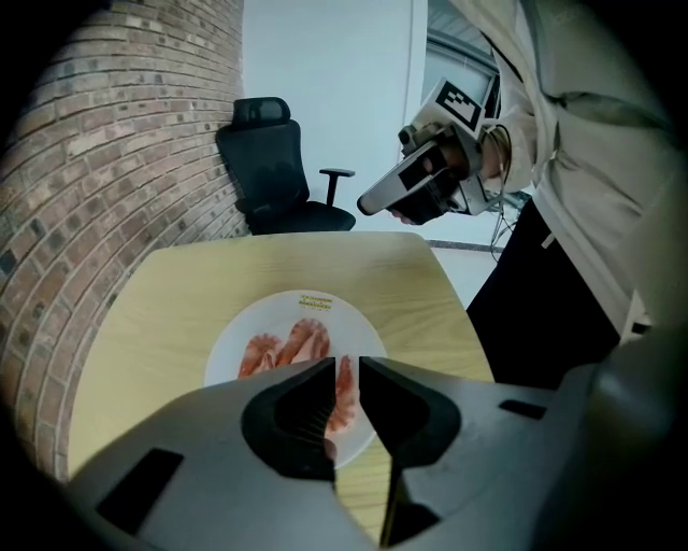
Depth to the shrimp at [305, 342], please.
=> 5.2 inches or so.
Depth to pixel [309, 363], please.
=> 3.9 inches or so.
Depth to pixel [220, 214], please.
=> 27.8 inches or so.
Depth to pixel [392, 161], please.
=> 39.4 inches or so.
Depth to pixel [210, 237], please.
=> 25.5 inches or so.
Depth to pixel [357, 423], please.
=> 3.6 inches or so.
